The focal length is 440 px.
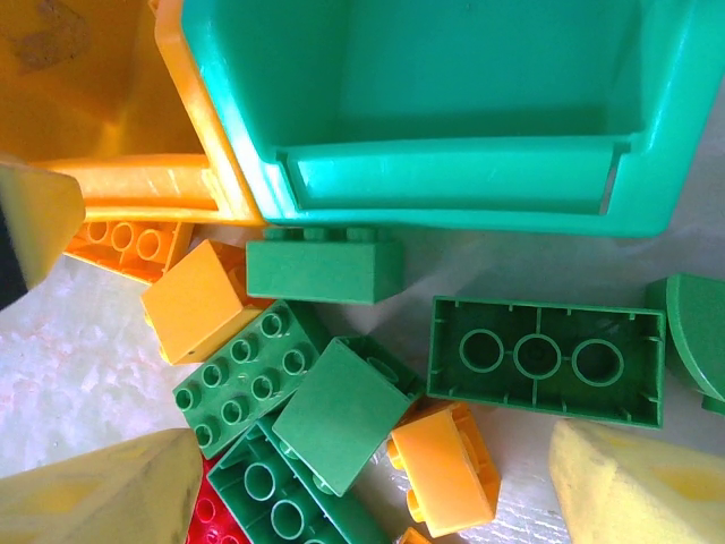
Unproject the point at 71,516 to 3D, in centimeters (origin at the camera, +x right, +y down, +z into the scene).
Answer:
(-4.0, 3.3, 6.0)

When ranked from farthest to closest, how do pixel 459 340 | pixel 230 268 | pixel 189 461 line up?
pixel 230 268 → pixel 459 340 → pixel 189 461

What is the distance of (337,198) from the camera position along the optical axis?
0.133 meters

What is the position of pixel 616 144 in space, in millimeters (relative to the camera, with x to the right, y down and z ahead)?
(57, -29, 99)

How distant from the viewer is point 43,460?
0.739 ft

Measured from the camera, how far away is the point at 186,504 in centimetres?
8.8

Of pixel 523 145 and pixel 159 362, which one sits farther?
pixel 159 362

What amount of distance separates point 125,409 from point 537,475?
7.24 inches

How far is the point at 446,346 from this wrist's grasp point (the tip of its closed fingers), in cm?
5.6

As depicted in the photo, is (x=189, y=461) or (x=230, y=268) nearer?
(x=189, y=461)

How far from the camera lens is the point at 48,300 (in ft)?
0.775

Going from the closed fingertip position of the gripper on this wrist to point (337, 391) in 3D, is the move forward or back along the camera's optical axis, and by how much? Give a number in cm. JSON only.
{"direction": "forward", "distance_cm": 4.6}

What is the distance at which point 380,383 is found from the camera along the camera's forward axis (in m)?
0.134

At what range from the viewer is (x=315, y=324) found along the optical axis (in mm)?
169

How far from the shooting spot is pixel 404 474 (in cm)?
15.9

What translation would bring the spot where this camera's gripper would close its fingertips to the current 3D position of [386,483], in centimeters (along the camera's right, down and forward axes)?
(0.6, 4.1, 6.8)

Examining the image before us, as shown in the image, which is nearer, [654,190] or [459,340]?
[654,190]

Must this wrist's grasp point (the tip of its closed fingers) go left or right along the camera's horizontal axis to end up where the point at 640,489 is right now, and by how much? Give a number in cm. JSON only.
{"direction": "right", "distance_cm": 3.8}

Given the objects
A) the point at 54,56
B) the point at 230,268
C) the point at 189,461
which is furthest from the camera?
the point at 54,56

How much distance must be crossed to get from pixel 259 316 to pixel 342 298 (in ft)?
0.134

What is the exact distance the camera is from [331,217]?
0.450 ft

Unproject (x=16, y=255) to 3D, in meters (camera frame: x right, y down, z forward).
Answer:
(-0.093, -0.005, 0.117)

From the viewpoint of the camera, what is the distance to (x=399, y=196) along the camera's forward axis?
0.414 ft

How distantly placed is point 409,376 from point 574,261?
2.68 inches

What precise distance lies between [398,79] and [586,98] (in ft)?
0.224

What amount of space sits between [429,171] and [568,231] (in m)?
0.040
